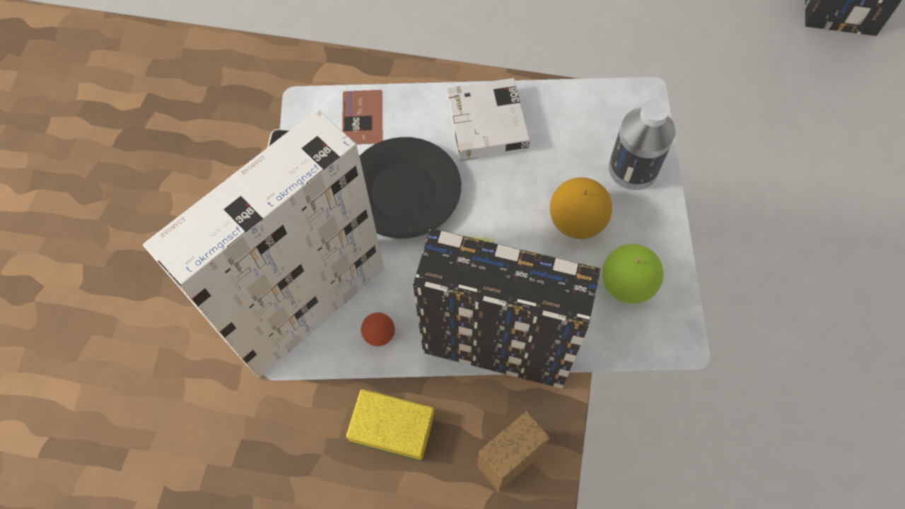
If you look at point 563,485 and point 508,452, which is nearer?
point 508,452

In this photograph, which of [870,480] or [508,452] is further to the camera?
[870,480]

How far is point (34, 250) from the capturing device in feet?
3.281

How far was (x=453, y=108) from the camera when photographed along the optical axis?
104.8 cm

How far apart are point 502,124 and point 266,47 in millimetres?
360

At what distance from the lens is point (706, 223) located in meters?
2.046

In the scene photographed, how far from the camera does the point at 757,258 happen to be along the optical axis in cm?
200.4

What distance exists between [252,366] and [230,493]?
13.9 cm

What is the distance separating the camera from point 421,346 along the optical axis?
3.092 feet

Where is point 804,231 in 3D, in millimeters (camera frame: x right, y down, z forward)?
(892, -58, 2033)

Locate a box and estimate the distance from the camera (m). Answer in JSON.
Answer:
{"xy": [276, 243], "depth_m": 0.741}

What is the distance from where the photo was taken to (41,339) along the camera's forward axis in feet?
3.122

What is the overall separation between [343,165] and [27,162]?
560 mm

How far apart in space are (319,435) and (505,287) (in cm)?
30.7

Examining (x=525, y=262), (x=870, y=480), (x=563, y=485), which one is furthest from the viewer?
(x=870, y=480)

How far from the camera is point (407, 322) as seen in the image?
95.5 cm

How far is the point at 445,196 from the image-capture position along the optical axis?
3.320ft

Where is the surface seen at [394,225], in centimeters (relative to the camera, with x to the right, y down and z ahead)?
(-7.2, -3.6, 99.6)
